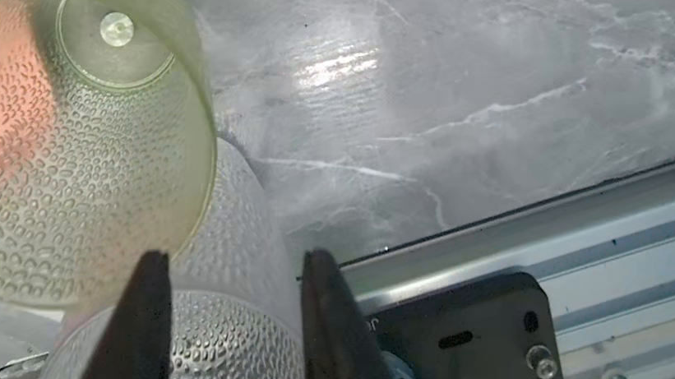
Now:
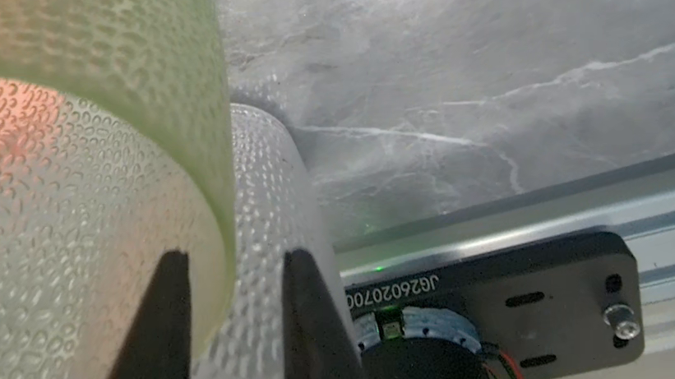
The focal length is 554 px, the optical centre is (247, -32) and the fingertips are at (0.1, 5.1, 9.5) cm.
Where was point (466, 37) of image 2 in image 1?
[393, 78]
